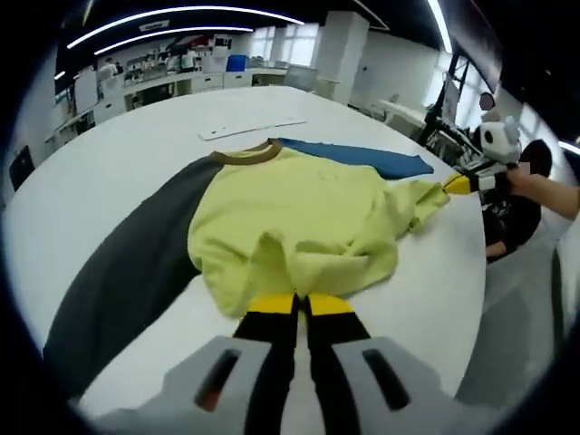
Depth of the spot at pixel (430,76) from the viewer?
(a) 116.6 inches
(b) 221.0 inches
(a)
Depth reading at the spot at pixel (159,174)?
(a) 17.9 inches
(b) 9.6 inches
(b)
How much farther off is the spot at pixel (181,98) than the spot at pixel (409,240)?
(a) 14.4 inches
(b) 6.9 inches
(a)
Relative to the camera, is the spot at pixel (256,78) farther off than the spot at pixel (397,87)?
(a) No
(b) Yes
(a)
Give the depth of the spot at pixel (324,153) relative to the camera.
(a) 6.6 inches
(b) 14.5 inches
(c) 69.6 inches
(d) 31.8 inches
(b)
